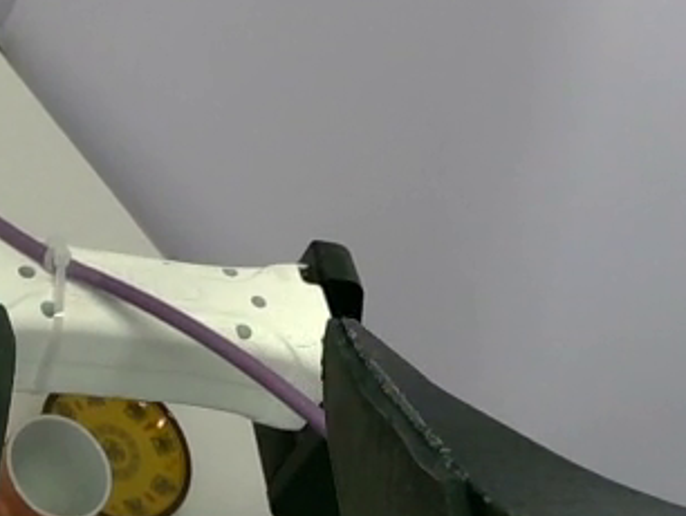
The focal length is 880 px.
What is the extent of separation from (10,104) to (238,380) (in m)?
0.72

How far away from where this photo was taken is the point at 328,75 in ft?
3.00

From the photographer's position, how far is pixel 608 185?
0.83 meters

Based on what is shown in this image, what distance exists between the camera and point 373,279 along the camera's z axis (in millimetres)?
950

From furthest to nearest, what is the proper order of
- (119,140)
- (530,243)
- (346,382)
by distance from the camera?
(119,140) > (530,243) > (346,382)

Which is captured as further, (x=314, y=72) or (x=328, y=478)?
(x=314, y=72)

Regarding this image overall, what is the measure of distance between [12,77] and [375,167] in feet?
1.52

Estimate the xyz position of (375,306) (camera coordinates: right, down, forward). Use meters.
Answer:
(0.032, 0.051, 0.956)

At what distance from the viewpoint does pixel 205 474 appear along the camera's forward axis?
831mm

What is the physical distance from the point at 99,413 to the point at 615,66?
0.55 meters

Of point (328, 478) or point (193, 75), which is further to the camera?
point (193, 75)

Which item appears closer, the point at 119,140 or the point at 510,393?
the point at 510,393

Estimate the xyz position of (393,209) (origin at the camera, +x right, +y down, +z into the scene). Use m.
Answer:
(0.049, -0.050, 0.921)

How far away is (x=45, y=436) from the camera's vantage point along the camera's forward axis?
0.62 m

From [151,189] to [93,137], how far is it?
4.21 inches

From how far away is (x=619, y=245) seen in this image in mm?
838

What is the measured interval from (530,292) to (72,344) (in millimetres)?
607

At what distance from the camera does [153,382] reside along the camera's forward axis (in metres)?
0.38

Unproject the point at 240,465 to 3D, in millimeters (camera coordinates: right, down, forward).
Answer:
(-102, 205, 872)

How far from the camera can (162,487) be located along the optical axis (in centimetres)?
77.7

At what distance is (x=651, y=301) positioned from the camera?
840 millimetres

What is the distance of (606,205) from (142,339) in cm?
57.7

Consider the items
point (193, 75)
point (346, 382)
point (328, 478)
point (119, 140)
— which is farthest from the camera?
point (119, 140)
